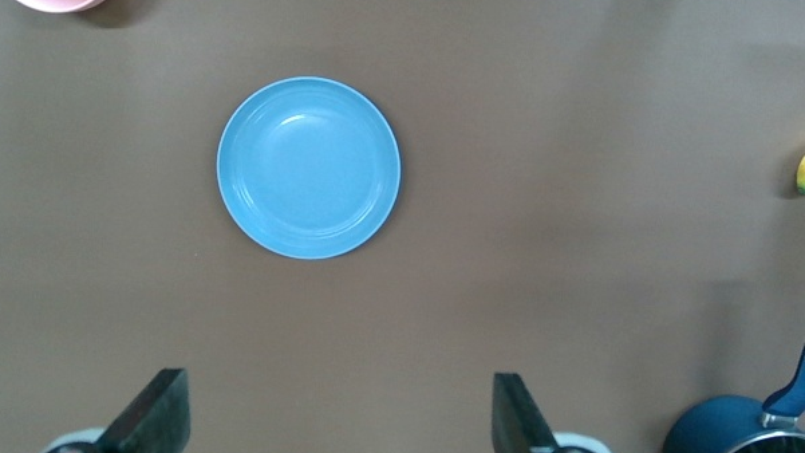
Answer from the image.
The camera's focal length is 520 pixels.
Is the gripper more to the left than the blue plate at x=310, y=157 is? Write 1 for yes and 0 for no.
Answer:
0
In the wrist cam, what up/down offset separates the end effector's pointing axis from the blue plate at x=310, y=157? Answer in cm.
Answer:
up 5.5 cm
Estimate how much forward motion is left before the fingertips draw even with the blue plate at x=310, y=157. Answer in cm.
Answer:
about 42.3 cm
